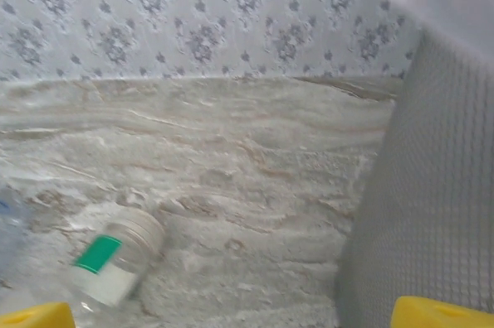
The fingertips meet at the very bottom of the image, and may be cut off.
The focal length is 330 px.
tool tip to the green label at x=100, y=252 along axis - 10 centimeters
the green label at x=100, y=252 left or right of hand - left
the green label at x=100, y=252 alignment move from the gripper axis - left: 8 centimeters and down: 5 centimeters
